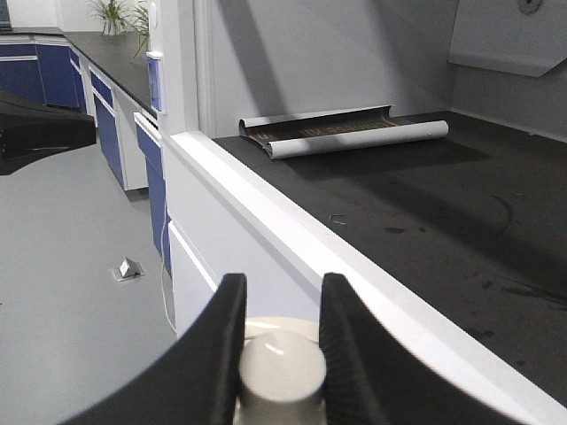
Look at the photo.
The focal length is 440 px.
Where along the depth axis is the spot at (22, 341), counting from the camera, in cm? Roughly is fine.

147 cm

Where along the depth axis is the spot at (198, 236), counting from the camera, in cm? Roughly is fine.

88 cm

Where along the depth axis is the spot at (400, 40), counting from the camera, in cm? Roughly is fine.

107 cm

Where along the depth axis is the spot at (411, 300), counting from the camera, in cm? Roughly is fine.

40 cm

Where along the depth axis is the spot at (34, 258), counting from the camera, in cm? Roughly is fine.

192 cm

